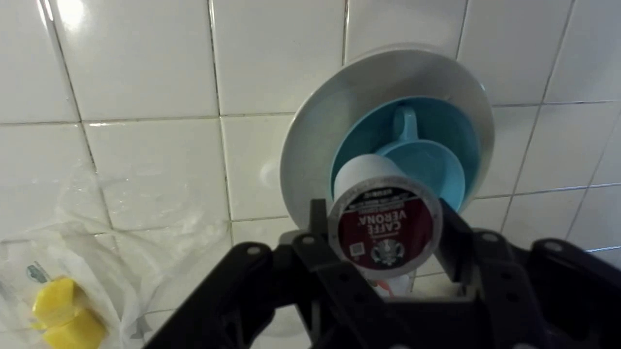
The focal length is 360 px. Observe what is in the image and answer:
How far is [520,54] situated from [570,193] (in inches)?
8.27

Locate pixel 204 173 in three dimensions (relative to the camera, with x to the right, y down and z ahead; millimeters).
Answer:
(-103, -3, 337)

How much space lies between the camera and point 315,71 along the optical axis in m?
0.313

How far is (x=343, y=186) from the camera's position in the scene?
151 mm

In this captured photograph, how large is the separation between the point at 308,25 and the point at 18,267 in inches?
13.90

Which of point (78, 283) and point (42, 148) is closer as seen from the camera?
point (42, 148)

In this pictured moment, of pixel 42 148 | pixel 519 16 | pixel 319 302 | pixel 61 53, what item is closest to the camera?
pixel 319 302

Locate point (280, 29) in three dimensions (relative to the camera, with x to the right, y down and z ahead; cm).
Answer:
(-2.6, -12.1, 29.2)

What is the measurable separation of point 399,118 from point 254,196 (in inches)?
6.30

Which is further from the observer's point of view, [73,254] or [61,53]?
[73,254]

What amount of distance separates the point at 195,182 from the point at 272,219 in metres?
0.087

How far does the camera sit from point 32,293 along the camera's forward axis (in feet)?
1.173

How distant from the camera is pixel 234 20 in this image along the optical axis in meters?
0.282

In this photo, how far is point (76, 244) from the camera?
33.2 centimetres

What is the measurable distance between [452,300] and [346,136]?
0.671ft

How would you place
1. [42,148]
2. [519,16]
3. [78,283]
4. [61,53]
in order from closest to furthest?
[61,53]
[42,148]
[519,16]
[78,283]

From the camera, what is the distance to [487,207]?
16.82 inches

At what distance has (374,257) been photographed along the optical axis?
0.152m

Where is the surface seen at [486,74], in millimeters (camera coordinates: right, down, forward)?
(169, -99, 346)

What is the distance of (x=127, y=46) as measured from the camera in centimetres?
27.6

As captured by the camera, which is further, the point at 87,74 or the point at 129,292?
the point at 129,292

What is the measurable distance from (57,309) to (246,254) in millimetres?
337

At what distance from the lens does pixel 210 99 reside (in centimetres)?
30.6
